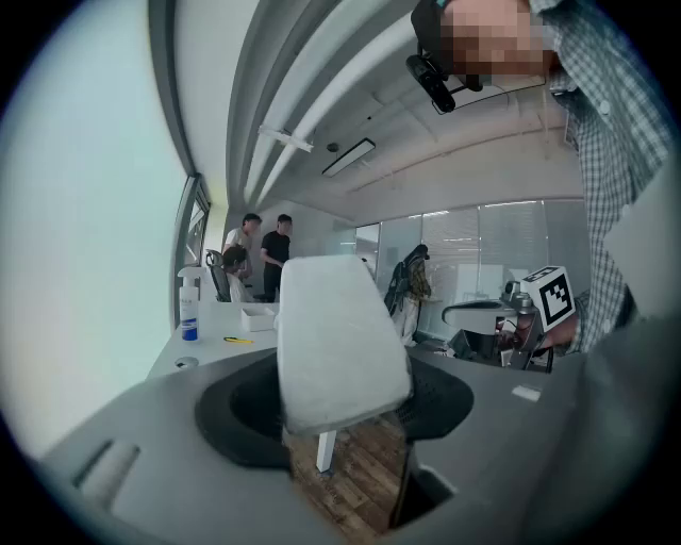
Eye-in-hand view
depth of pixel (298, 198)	145.4 in.
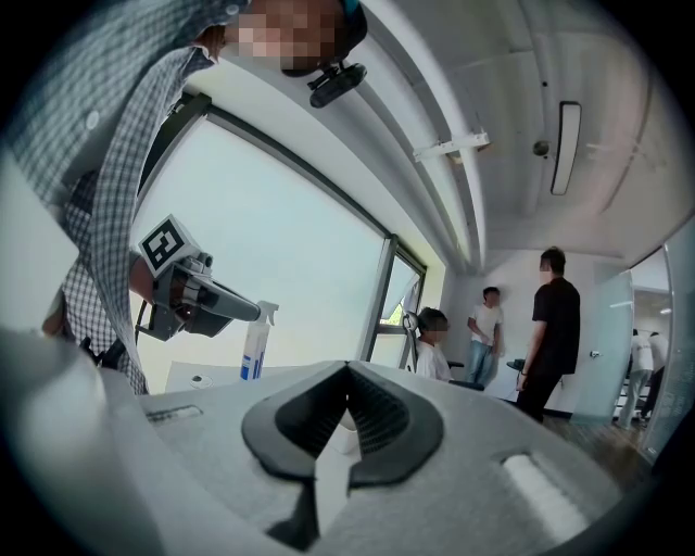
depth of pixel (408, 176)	41.2 in.
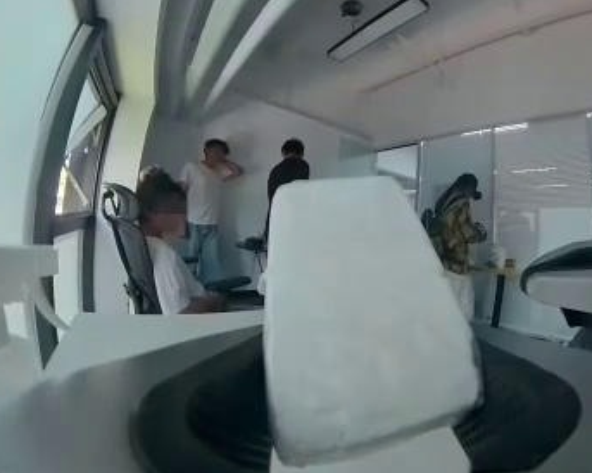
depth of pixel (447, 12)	74.5 in.
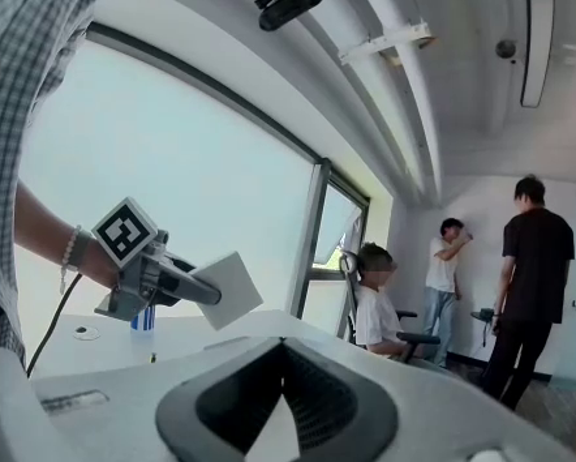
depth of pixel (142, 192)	29.1 in.
